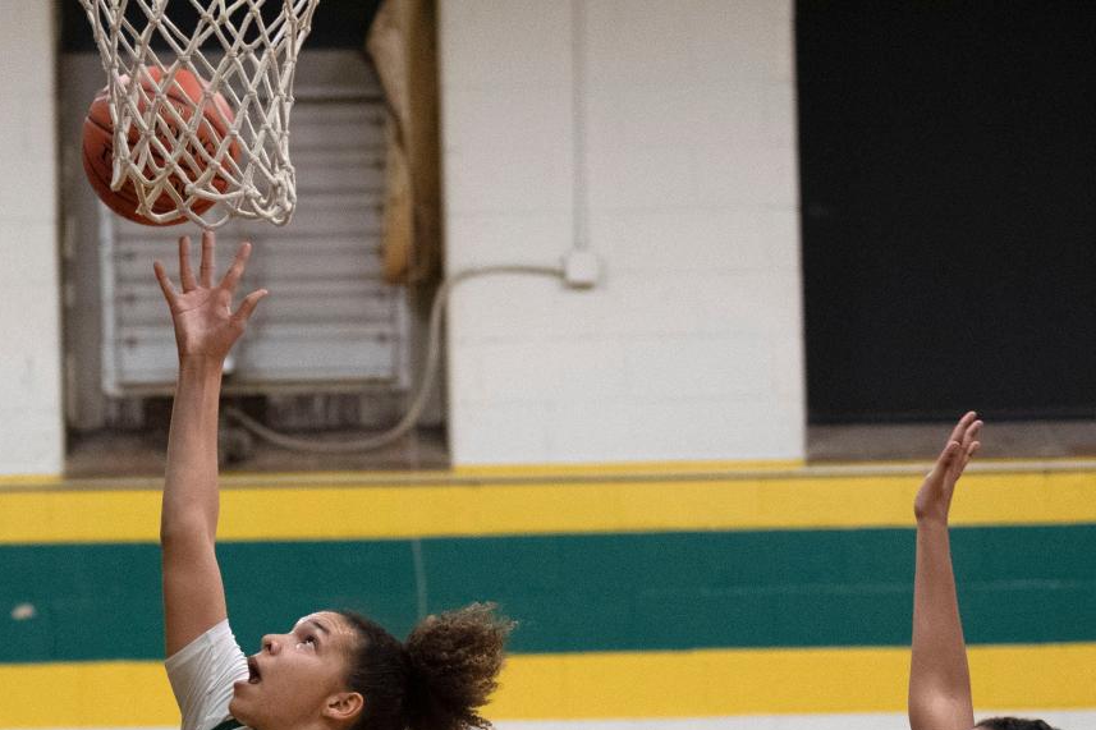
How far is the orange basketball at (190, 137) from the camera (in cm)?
817.2
